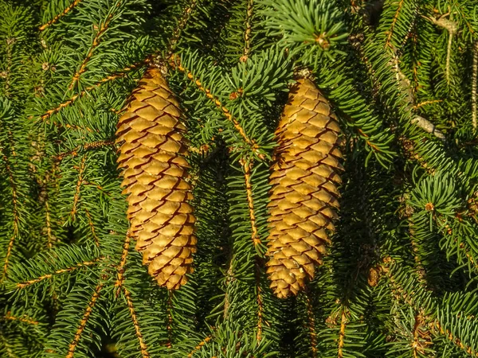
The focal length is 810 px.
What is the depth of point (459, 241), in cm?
43.5
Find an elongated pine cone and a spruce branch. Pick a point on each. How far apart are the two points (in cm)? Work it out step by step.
Elongated pine cone: pixel (158, 180), depth ≈ 42.0 cm
Spruce branch: pixel (89, 90), depth ≈ 42.3 cm
Offset across the image ≈ 6.0 cm
Depth offset = 42.3 − 42.0 = 0.3 cm
Distance = √(offset across the image² + depth offset²) = √(6.0² + 0.3²) = 6.0 cm
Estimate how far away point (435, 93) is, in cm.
60.9
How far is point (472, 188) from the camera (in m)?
0.447
